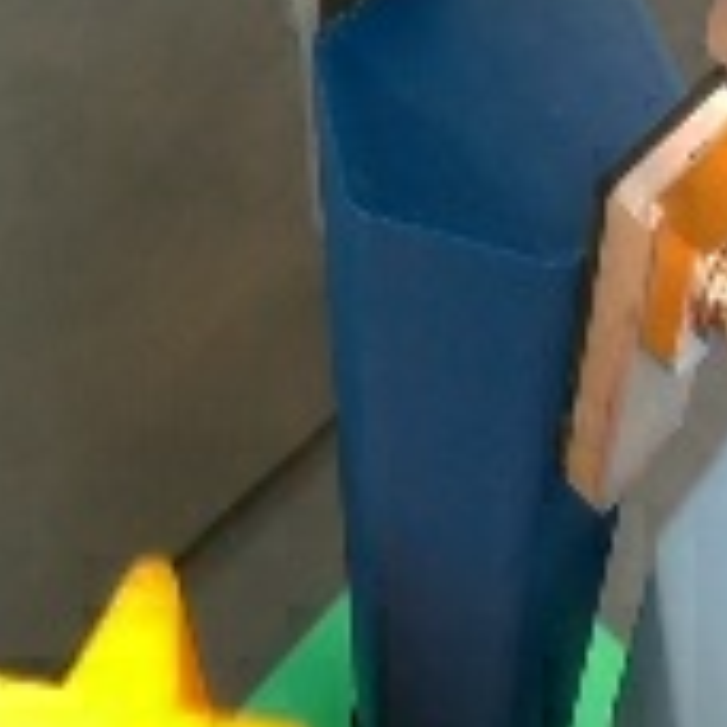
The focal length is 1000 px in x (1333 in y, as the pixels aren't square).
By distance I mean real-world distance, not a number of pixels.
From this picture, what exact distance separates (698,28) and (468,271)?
0.356m

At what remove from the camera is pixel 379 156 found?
0.123m

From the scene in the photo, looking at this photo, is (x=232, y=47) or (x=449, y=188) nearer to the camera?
(x=449, y=188)

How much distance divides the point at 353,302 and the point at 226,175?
0.681ft

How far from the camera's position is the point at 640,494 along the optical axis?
1.091 ft

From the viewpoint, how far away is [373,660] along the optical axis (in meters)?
0.179

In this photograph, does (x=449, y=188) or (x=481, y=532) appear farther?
(x=481, y=532)

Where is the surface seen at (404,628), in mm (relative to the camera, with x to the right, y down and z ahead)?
(7, 33, 166)

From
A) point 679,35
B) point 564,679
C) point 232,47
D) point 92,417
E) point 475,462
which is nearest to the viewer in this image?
point 475,462

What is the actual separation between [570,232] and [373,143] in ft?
0.085

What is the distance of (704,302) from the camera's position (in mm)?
106

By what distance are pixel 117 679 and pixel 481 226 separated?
6.8cm

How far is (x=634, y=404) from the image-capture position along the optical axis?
0.121m

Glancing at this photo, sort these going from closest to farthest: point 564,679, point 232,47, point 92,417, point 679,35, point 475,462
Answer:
point 475,462
point 564,679
point 92,417
point 232,47
point 679,35

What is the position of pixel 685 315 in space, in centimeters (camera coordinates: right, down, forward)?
(3.5, -0.4, 10.8)

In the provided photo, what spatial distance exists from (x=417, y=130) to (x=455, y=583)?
0.180 ft

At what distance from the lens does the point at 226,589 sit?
1.045ft

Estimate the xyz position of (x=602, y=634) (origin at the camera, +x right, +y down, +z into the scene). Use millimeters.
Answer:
(61, 52, 247)

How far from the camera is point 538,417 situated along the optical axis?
0.127 m

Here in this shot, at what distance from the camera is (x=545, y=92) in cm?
13.0

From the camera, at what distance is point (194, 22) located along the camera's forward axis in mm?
326

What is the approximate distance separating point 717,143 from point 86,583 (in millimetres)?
241

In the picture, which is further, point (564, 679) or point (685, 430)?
point (685, 430)
